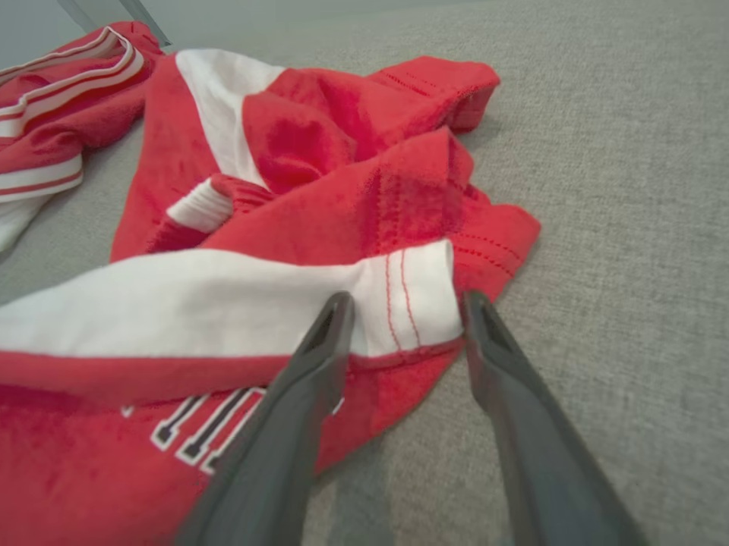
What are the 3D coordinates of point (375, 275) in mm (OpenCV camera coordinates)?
(3, 1, 100)

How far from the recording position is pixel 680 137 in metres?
0.112

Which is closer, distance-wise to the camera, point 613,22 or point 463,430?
point 463,430

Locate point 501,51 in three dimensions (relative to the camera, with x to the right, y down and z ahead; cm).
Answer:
(6.8, -11.0, 17.6)

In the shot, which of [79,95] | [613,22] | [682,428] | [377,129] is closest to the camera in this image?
[682,428]

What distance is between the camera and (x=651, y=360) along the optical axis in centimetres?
8.2

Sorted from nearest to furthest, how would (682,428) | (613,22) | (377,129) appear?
(682,428)
(377,129)
(613,22)

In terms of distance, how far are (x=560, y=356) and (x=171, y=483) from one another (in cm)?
9.3

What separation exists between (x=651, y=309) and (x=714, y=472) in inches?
1.48

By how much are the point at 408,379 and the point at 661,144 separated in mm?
112

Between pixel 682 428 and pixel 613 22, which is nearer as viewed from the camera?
pixel 682 428

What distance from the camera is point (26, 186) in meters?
0.227

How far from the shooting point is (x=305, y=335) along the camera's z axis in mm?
89

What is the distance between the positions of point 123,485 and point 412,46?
0.753 ft

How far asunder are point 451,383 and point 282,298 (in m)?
0.049

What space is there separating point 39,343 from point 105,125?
22.6 cm

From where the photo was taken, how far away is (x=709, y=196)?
0.321 ft

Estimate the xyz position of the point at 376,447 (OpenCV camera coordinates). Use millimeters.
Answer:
(3, 45, 97)

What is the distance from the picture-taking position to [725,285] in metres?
0.085

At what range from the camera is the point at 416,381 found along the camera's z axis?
3.89 inches

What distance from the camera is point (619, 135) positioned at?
4.76 inches

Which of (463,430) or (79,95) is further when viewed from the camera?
(79,95)

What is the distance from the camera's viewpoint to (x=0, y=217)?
23.9 centimetres
